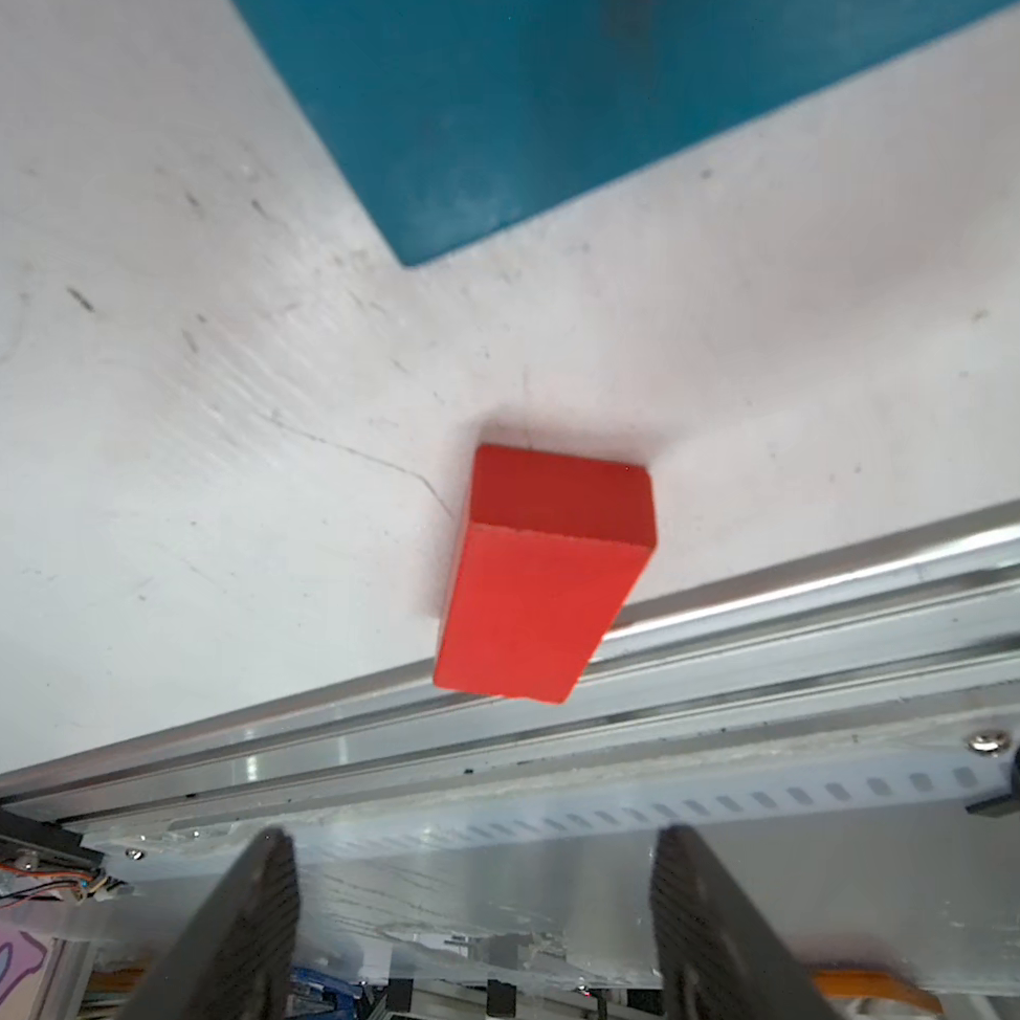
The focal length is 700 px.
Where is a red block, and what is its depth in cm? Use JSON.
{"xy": [561, 515], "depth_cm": 11.1}
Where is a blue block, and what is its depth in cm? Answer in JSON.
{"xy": [519, 9], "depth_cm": 5.7}
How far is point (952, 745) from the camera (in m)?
0.17
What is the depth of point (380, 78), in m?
0.06
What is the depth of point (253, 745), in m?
0.24
